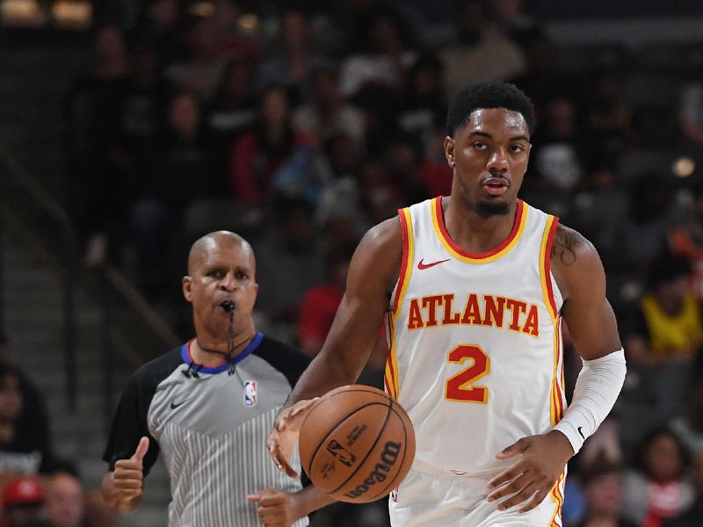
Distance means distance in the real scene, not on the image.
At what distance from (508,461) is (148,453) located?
2.17m

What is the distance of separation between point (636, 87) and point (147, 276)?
5387mm

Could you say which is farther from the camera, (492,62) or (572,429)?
(492,62)

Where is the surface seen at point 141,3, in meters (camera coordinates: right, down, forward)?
(-1.91, -2.36, 24.86)

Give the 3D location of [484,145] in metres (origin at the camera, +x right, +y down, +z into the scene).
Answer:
(0.43, -0.38, 8.78)

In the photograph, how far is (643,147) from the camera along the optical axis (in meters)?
22.4

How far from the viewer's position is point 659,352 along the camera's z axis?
19.2 metres

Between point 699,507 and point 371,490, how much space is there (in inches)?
360

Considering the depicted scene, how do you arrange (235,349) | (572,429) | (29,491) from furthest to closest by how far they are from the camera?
(29,491), (235,349), (572,429)

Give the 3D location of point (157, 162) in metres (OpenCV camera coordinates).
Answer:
(-1.41, -0.74, 19.95)

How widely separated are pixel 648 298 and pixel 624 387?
0.76 meters

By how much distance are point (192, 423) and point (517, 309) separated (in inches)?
73.3

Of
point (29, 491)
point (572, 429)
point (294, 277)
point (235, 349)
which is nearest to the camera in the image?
point (572, 429)

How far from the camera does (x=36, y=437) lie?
16.5 m

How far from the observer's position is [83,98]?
21.1 metres

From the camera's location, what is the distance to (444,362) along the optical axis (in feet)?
29.0

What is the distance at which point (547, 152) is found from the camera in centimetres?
2100

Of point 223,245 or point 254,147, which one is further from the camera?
point 254,147

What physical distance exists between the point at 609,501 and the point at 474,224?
845 cm

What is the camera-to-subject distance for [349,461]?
8297mm

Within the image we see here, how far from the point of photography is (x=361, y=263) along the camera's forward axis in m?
9.04

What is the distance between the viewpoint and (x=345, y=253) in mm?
18516

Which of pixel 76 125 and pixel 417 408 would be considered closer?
pixel 417 408
